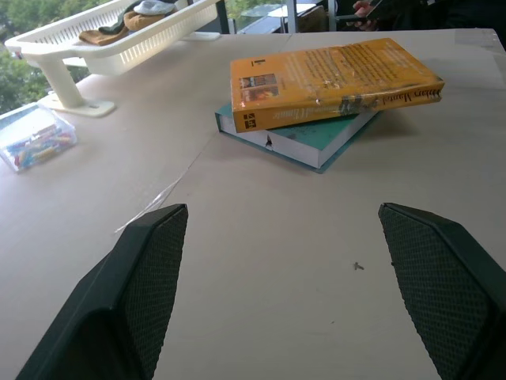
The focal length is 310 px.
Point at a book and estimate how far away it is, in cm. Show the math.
Pixel: (290, 87)
Endpoints: (232, 97), (425, 67)
Size in pixels = √((425 - 232)² + (97 - 67)²) = 195 px
Real size ≈ 22.4 cm
Distance = focal length · real size / size in pixels = 310 · 22.4 / 195 = 35.6 cm
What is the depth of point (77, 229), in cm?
30.7
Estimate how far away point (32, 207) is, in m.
0.34
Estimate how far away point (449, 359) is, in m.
0.07
